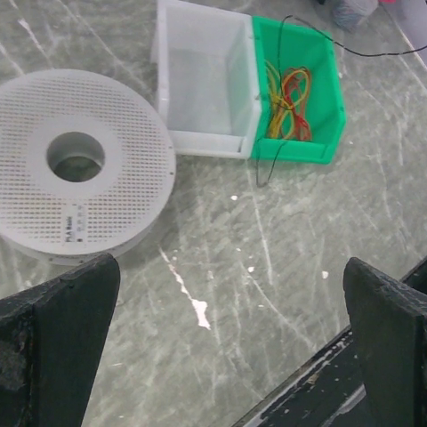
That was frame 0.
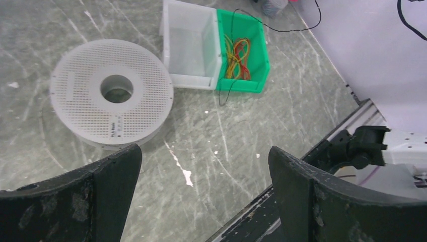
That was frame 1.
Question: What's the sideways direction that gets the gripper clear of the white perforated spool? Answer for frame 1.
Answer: Right.

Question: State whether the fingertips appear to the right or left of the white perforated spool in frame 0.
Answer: Right.

